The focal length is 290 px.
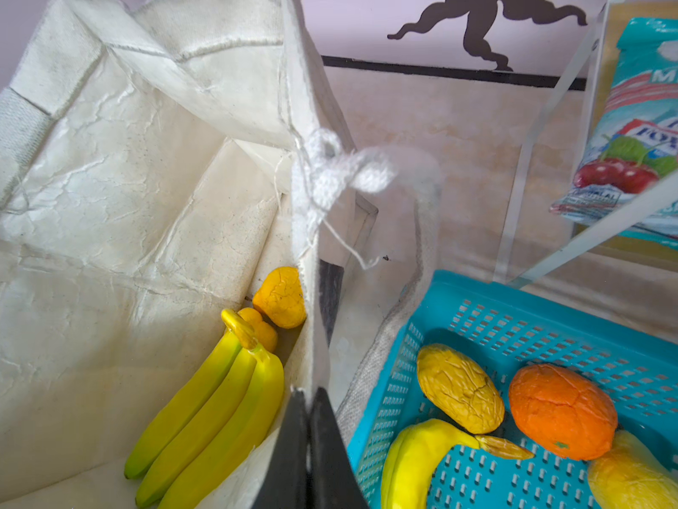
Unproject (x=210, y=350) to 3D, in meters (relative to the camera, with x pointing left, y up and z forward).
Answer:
(0.157, -0.108, 0.334)

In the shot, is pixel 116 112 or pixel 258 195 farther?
pixel 258 195

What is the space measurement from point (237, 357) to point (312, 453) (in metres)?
0.249

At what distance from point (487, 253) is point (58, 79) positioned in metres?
0.419

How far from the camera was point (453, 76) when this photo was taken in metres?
0.467

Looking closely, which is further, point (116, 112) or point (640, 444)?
point (640, 444)

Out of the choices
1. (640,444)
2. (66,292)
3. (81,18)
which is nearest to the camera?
(81,18)

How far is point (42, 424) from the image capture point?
0.206 metres

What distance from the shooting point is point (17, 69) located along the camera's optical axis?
144 mm

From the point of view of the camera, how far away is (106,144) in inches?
7.69

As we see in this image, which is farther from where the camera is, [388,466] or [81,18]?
[388,466]

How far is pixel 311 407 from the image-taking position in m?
0.085

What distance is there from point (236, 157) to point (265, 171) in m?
0.040

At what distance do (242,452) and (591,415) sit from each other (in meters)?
0.285

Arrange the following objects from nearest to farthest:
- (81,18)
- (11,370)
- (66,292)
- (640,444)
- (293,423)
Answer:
(293,423) → (81,18) → (11,370) → (66,292) → (640,444)

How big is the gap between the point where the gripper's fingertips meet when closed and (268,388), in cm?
21.1

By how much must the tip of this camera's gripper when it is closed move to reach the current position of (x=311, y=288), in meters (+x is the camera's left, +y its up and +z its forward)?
(-0.002, 0.036, 0.003)

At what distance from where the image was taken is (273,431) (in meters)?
0.258

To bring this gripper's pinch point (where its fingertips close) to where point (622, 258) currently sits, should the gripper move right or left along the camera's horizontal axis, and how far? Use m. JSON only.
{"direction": "right", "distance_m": 0.184}

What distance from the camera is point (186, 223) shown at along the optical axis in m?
0.294

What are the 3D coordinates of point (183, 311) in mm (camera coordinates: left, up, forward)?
(177, -60, 307)

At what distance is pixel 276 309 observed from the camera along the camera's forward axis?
1.083 ft

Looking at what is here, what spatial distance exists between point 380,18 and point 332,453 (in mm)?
564

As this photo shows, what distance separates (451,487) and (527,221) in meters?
0.281

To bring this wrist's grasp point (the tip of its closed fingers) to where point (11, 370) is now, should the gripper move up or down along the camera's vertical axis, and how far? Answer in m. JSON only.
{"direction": "down", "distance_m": 0.032}

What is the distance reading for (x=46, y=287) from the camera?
0.202 metres

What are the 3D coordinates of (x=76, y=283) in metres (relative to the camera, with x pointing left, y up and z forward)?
(0.224, -0.024, 0.221)
